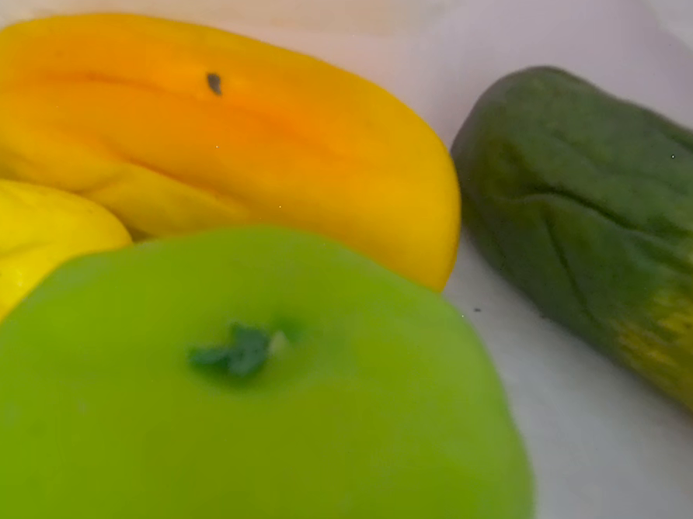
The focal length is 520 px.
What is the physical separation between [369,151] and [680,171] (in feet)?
0.232

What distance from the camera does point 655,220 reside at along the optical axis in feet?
0.453

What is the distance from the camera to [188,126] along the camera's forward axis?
118 millimetres

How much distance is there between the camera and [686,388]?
0.467 feet

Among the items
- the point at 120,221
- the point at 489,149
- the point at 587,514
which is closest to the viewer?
the point at 120,221

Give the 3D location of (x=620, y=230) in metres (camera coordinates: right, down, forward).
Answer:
(0.060, -0.005, 0.140)

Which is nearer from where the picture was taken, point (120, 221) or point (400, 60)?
point (120, 221)

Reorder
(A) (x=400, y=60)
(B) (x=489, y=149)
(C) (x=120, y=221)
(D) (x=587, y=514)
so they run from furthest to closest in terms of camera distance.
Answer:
(A) (x=400, y=60)
(B) (x=489, y=149)
(D) (x=587, y=514)
(C) (x=120, y=221)

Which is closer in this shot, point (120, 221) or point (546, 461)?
point (120, 221)

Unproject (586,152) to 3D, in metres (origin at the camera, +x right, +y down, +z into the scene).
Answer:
(0.055, -0.023, 0.148)

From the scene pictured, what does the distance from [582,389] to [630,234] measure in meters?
0.039

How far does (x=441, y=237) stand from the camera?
0.426 ft

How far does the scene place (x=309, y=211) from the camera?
0.120 m

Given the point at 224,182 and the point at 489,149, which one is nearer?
the point at 224,182

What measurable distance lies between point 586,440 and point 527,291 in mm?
39

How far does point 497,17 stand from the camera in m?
0.228

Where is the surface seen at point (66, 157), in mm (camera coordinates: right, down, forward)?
(-61, -21, 107)

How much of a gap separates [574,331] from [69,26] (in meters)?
0.150

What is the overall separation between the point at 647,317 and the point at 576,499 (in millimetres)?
43

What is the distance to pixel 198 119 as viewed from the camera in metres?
0.119

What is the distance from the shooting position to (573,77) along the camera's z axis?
0.166 meters

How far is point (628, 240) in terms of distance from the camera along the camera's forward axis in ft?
0.457
